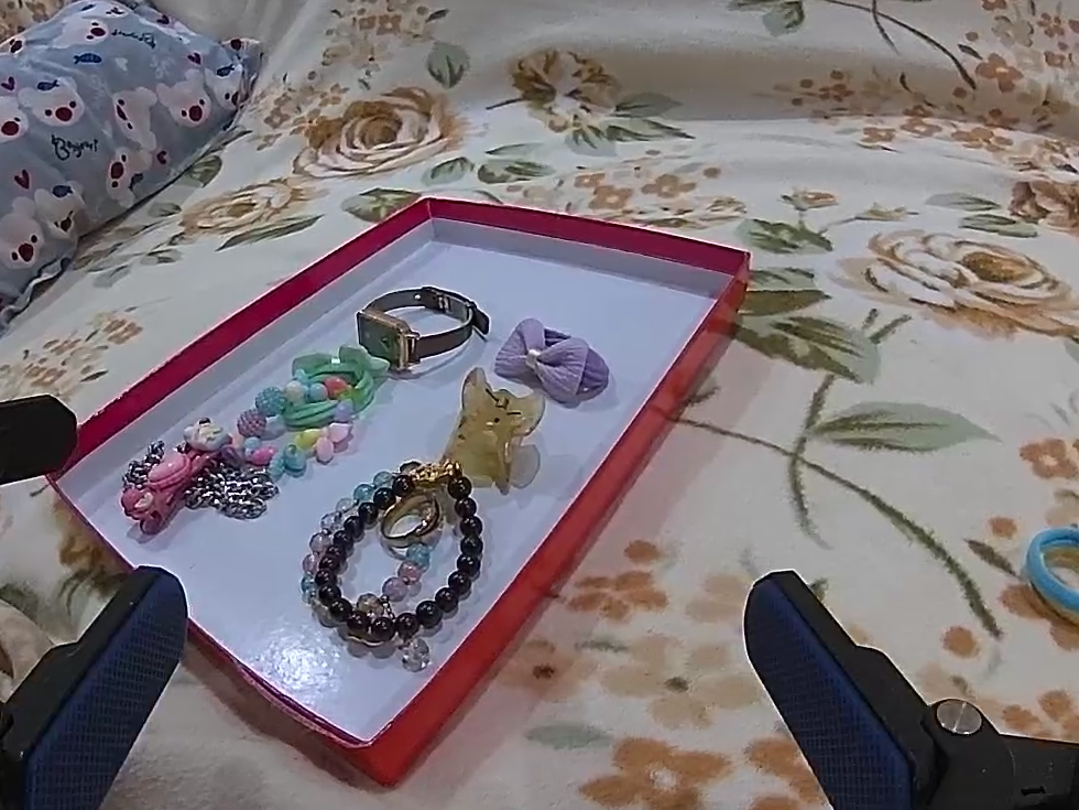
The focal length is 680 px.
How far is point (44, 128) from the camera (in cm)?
58.0
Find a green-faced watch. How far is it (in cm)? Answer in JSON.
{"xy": [382, 334], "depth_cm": 32.3}
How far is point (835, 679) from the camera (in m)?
0.08
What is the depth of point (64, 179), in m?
0.60
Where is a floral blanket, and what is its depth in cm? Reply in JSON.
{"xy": [994, 90], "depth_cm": 40.2}
